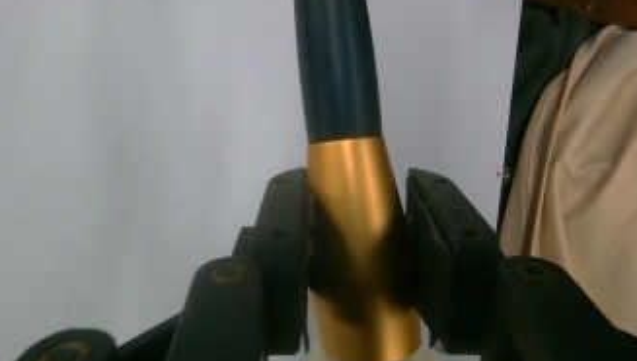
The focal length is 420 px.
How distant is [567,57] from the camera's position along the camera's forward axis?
0.317 m

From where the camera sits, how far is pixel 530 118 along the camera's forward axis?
0.299m

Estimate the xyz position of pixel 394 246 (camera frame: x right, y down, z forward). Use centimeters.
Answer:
(1.4, 1.2, 7.7)

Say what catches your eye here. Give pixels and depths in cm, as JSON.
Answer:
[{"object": "large makeup brush", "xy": [363, 237], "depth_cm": 7.5}]

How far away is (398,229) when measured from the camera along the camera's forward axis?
0.078 metres

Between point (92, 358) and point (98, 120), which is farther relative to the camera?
point (98, 120)

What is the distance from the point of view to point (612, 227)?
251mm

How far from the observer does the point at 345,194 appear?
0.076 m

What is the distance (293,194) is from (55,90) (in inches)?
5.81

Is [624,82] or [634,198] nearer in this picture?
[634,198]

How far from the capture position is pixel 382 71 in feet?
0.668

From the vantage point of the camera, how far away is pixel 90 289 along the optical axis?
0.552 feet

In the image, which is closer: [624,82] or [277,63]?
[277,63]

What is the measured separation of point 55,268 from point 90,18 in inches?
4.16

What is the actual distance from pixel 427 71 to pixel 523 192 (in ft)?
0.441

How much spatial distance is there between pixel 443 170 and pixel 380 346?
139 millimetres

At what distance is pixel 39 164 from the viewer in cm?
17.0

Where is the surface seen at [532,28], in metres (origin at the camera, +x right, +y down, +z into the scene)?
(0.164, -0.116, 0.321)
